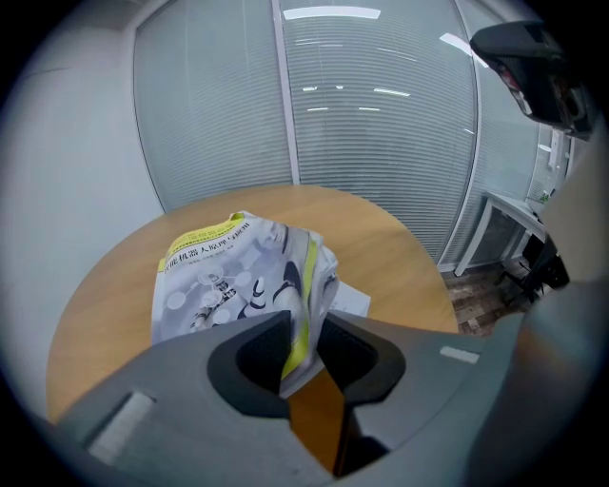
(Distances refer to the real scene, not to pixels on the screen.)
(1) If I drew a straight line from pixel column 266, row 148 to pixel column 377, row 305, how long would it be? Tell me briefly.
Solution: They're about 79.7cm apart.
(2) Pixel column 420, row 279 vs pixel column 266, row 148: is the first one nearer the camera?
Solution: yes
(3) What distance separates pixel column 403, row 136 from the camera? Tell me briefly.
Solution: 53.5cm or so.
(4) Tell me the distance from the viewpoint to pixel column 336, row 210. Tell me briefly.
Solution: Pixel column 336, row 210 sits about 32.3cm away.
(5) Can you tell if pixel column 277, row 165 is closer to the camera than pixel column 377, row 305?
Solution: no
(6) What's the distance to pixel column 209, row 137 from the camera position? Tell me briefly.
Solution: I'd estimate 61.1cm.
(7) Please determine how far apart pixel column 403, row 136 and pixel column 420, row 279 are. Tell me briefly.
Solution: Best guess: 78.5cm.
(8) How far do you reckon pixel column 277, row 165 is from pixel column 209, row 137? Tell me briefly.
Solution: Around 43.5cm, point to point.
